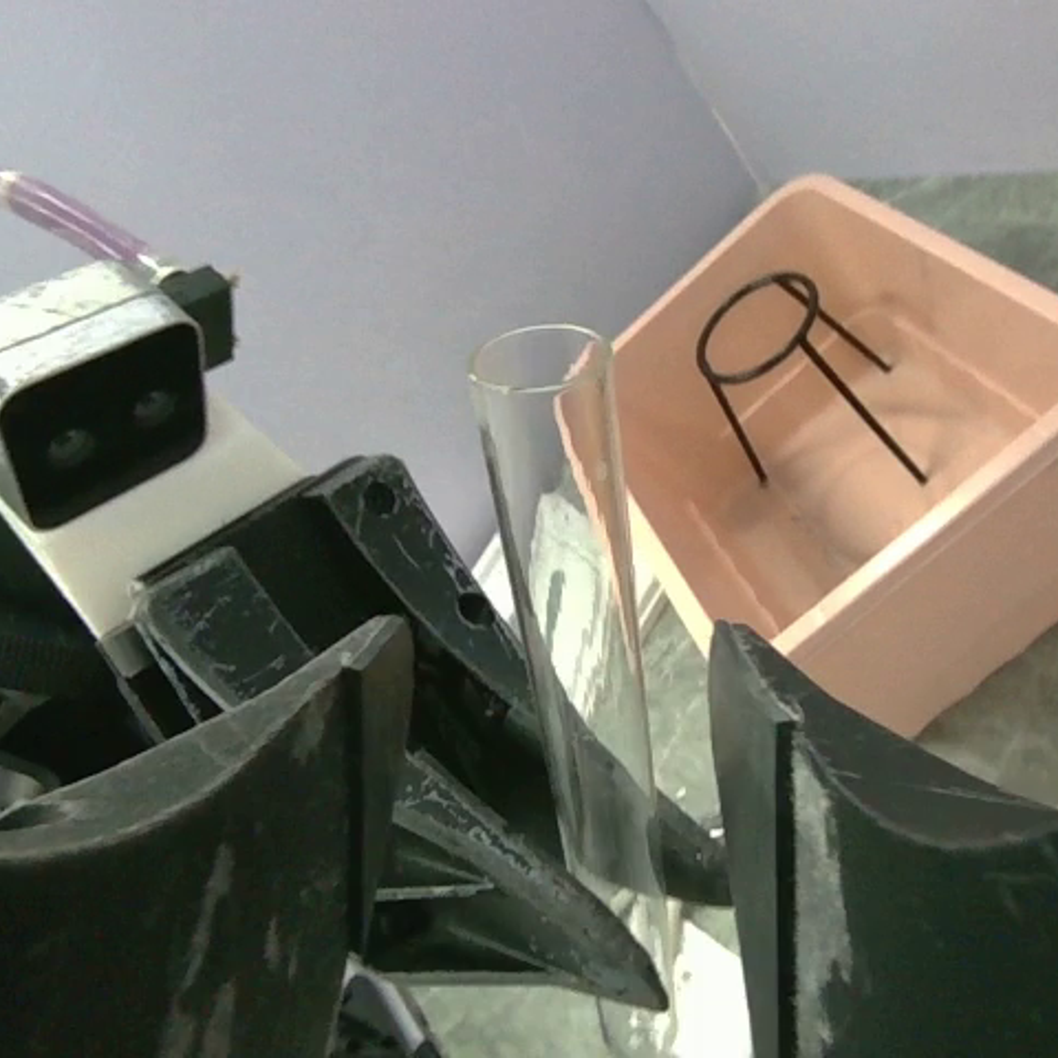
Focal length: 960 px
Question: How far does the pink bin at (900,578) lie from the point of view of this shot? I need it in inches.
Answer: 15.1 in

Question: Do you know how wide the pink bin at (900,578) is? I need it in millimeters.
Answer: 213 mm

